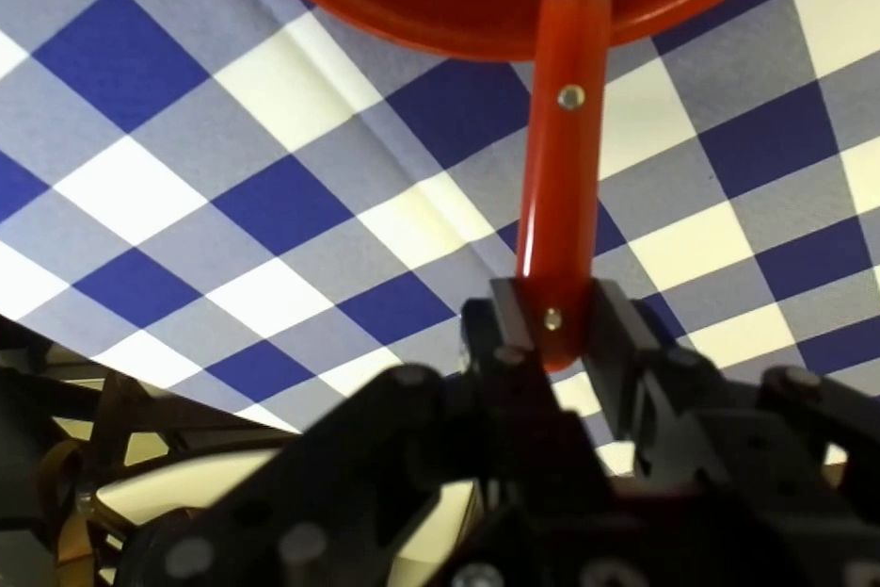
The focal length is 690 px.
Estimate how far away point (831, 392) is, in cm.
12.0
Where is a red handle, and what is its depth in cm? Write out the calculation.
Position in the image: (555, 244)
Edge pixels: (524, 179), (597, 185)
Span in pixels = sqrt((597 - 524)**2 + (185 - 179)**2) = 73 px
Actual span ~ 1.6 cm
Distance from the camera = focal length * actual span / span in pixels = 690 * 1.6 / 73 = 15.1 cm
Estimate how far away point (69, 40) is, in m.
0.229
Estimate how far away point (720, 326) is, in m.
0.363
